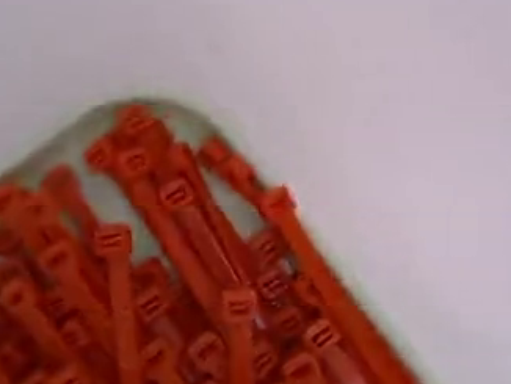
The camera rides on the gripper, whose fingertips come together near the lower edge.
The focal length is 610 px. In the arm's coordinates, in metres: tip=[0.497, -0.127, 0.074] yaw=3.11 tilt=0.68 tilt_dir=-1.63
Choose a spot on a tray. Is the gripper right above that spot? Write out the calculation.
Tray: at (91, 116)
Spot straight below the gripper: (268, 347)
Error right in the picture ~ -0.052 m
Error up in the picture ~ 0.067 m
Picture right, in the arm's axes = (cos(yaw), sin(yaw)) = (cos(3.11), sin(3.11)) = (-1.000, 0.032)
Picture up, in the arm's axes = (-sin(yaw), cos(yaw)) = (-0.032, -1.000)
Move = error right * picture right + error up * picture up = -0.052 * (-1.000, 0.032) + 0.067 * (-0.032, -1.000) = (0.050, -0.069) m
Goal = tip + move = (0.497, -0.127) + (0.050, -0.069) = (0.547, -0.196) m
Distance to move = sqrt(0.050**2 + (-0.069)**2) = 0.085 m
Lined up (within 0.02 m)? 0.085 >= 0.02, so no
